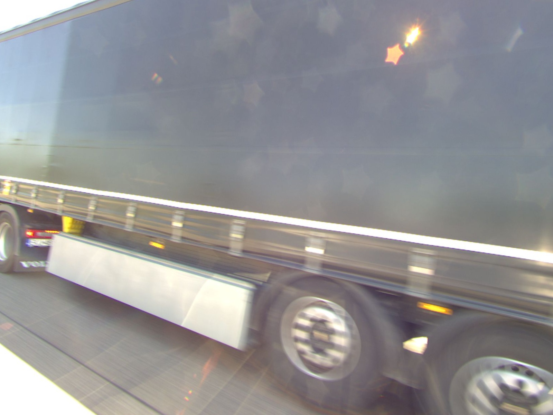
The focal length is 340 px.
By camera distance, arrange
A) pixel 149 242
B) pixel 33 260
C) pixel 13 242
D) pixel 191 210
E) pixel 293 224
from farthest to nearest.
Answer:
pixel 13 242, pixel 33 260, pixel 149 242, pixel 191 210, pixel 293 224

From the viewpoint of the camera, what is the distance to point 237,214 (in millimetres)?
3059

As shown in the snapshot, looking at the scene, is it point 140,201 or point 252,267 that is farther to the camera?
point 140,201

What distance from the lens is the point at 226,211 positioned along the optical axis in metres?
3.14

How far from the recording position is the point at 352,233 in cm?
237

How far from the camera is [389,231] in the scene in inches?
87.5

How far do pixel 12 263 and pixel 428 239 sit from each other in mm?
7451

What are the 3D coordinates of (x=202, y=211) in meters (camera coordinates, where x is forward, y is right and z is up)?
(3.31, -0.71, -0.03)

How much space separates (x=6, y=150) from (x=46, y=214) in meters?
1.77

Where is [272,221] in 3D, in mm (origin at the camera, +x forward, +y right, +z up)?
(2825, -33, -116)

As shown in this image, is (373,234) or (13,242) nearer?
(373,234)

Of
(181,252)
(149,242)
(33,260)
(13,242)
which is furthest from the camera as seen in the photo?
(13,242)

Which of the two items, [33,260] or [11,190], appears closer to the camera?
[33,260]

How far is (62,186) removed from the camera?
4.89 meters

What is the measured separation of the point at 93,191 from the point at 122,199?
2.03ft

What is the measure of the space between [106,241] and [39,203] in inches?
55.4

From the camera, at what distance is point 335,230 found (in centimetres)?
246

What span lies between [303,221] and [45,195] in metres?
4.22

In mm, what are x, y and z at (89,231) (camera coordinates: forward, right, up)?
(5352, -2844, -358)

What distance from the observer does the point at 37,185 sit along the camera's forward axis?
17.3 ft

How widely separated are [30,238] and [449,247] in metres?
5.79

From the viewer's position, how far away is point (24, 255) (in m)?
5.34

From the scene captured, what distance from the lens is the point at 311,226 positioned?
2.61 meters
